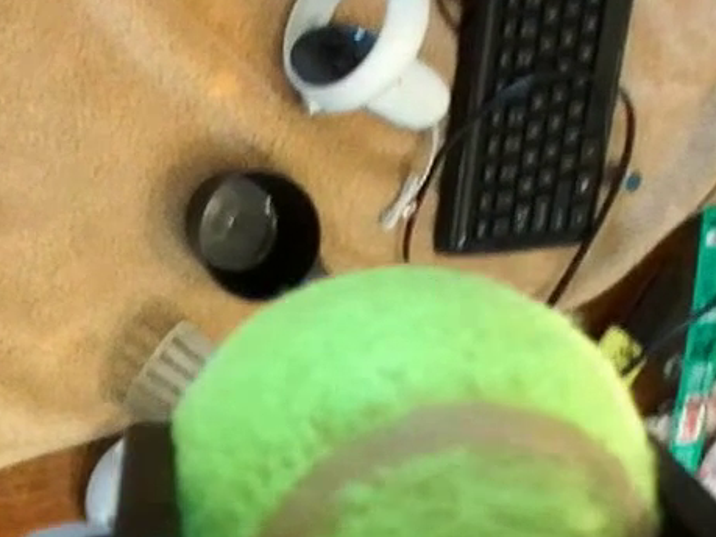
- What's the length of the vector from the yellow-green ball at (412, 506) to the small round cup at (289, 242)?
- 630 millimetres
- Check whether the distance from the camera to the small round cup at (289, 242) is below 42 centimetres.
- no
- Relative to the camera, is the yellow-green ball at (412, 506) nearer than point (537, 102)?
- yes
